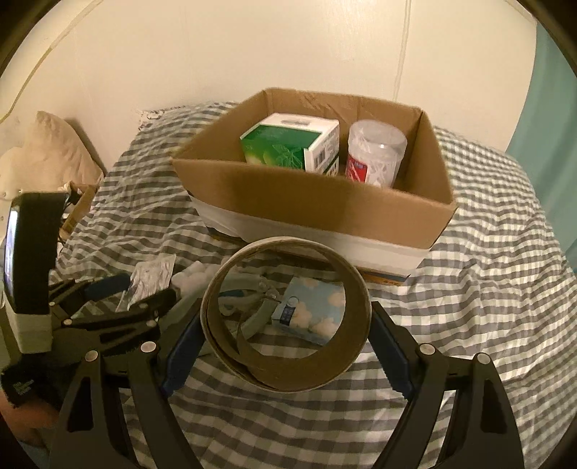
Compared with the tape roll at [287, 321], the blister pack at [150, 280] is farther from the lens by 25 mm.
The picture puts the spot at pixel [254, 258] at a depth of 227 mm.
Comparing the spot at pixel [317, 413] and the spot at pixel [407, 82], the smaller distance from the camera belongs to the spot at pixel [317, 413].
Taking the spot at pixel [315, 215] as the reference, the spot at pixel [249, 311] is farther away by 26 mm.
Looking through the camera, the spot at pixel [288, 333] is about 169 mm away.
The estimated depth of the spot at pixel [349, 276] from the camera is 106 mm.
